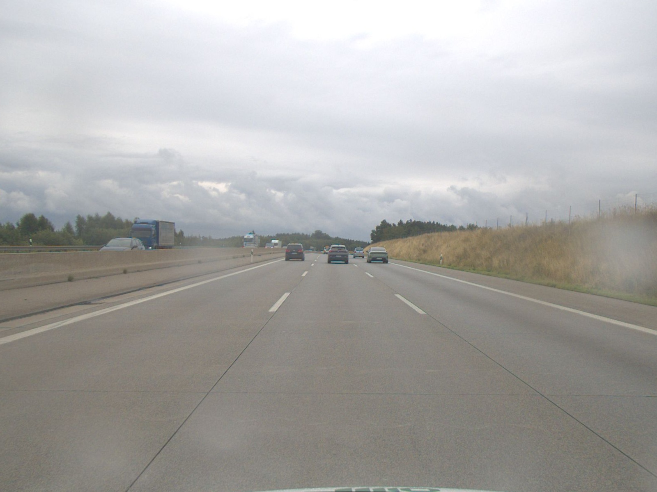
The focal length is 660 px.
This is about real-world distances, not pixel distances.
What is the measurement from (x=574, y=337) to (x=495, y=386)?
458cm

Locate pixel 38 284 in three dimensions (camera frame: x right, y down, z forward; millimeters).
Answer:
(-8291, 1055, 19320)

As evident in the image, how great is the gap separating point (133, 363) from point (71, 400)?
6.45ft

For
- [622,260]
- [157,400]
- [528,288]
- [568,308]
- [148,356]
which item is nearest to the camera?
[157,400]

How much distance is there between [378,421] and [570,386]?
2.79m

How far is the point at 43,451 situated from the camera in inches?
196

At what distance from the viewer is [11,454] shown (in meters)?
4.87

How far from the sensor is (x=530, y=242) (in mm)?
48452

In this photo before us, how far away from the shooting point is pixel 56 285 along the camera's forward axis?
20183mm

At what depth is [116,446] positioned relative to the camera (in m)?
5.08

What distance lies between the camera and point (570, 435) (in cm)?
536

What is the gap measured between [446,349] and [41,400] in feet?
18.5

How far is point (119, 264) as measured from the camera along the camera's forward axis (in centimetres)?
2682

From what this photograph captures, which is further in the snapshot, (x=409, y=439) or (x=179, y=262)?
(x=179, y=262)

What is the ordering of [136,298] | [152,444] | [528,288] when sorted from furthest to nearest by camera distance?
[528,288]
[136,298]
[152,444]

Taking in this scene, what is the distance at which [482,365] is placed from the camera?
851 centimetres

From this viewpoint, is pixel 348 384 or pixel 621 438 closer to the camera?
pixel 621 438

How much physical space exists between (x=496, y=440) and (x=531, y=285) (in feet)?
73.3

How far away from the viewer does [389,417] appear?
593 centimetres

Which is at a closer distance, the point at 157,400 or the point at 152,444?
the point at 152,444

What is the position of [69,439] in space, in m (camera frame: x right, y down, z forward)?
(-2.02, 1.44, 5.27)

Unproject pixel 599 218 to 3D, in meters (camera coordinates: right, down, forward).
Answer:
(16.86, -1.61, 40.62)

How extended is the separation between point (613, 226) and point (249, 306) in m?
24.7
